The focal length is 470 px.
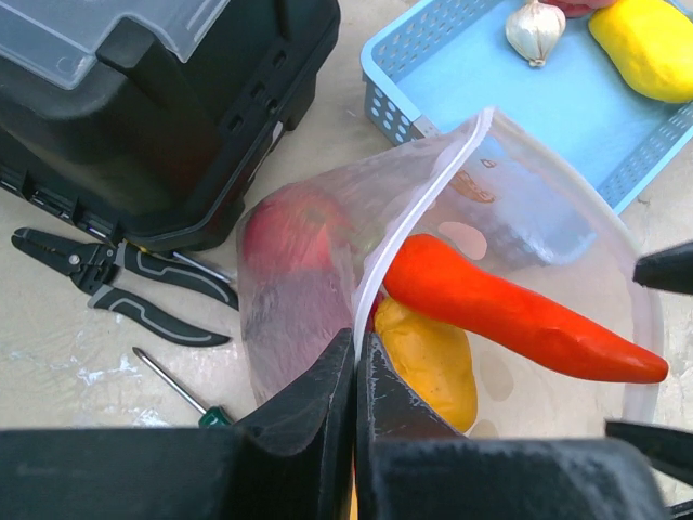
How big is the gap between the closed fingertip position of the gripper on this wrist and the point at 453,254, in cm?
9.8

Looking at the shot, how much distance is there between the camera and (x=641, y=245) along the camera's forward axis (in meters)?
0.400

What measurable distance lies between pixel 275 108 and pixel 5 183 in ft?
0.506

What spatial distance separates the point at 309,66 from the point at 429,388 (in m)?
0.207

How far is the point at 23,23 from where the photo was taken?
183 millimetres

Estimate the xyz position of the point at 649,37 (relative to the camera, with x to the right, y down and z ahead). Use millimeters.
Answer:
(262, -193, 381)

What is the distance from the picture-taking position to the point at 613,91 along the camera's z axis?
0.423 metres

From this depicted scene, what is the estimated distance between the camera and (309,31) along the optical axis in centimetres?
28.7

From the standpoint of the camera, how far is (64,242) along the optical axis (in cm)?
36.5

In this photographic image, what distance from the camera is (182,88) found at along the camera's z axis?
0.676ft

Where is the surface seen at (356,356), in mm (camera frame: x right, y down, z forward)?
(3, 25, 119)

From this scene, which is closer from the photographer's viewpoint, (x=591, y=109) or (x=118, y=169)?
(x=118, y=169)

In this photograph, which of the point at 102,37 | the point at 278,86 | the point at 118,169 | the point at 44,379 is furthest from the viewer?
the point at 44,379

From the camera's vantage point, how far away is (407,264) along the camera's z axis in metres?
0.238

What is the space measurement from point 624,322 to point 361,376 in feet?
0.442

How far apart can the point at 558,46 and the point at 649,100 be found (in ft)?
0.333

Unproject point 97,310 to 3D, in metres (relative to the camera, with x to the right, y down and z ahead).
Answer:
(-0.186, 0.038, 0.365)

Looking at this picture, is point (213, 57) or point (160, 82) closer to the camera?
point (160, 82)

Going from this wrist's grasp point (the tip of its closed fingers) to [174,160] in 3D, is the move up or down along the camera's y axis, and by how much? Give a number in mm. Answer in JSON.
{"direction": "up", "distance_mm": 72}

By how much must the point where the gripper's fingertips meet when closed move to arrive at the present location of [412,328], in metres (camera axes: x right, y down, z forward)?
(0.032, 0.013, 0.109)

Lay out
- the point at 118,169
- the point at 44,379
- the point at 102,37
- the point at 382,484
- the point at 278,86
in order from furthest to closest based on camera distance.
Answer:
the point at 44,379
the point at 278,86
the point at 118,169
the point at 102,37
the point at 382,484

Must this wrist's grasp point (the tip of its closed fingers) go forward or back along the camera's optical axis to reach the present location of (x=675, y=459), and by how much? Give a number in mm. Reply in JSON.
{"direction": "back", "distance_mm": 51}

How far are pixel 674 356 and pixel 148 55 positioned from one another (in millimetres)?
441

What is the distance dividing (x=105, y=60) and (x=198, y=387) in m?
0.246

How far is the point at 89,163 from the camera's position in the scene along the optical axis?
199mm

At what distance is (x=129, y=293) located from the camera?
14.23 inches
